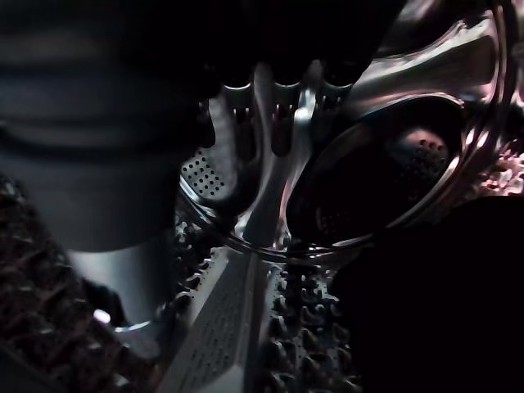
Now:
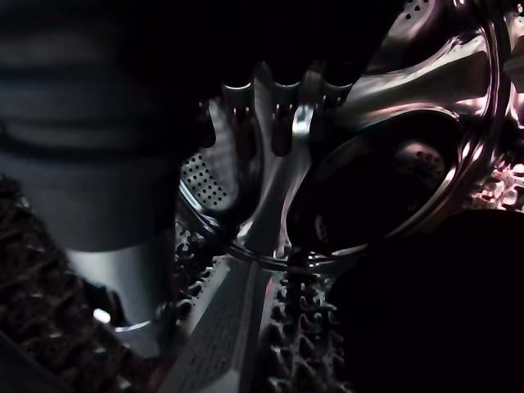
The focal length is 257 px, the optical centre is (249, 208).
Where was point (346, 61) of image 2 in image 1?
on the gripper
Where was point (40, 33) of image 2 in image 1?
on the gripper
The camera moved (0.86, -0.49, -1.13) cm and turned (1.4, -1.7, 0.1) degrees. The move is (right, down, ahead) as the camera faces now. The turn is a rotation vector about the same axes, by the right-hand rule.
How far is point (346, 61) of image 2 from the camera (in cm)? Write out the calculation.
Same point in image 1: it moves with the camera, so can't triangulate
Depth ~ 9.6 cm
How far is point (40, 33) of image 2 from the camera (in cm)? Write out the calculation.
Same point in image 1: it moves with the camera, so can't triangulate
Depth ~ 4.2 cm
